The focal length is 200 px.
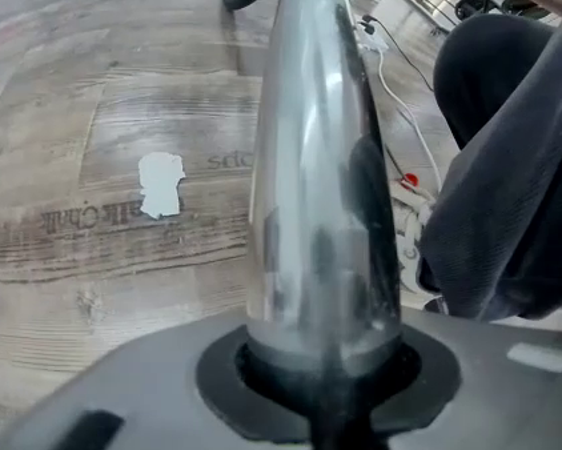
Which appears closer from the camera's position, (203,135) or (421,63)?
(203,135)

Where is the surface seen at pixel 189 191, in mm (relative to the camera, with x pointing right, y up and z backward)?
(-113, 39, -239)

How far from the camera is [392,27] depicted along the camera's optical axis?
0.684 meters

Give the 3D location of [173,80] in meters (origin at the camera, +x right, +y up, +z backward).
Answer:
(-0.183, 0.224, -0.263)

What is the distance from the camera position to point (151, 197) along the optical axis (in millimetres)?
225

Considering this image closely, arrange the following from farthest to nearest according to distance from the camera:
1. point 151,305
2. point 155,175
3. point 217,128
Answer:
point 217,128
point 155,175
point 151,305

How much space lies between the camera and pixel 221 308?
0.221 m

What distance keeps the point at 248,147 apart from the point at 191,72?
7.08 inches

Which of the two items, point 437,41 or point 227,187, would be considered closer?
point 227,187

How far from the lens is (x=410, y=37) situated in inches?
28.77

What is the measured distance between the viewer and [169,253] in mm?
219

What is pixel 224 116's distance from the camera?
273mm

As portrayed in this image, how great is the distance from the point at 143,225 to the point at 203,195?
79mm

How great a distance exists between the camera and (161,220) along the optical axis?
8.81 inches

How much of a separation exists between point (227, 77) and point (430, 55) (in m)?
1.336

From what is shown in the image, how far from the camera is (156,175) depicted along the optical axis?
23.2 cm

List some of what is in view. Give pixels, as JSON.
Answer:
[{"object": "shiny silver metal tube", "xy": [317, 156]}]

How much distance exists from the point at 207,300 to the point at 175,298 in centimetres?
3.5
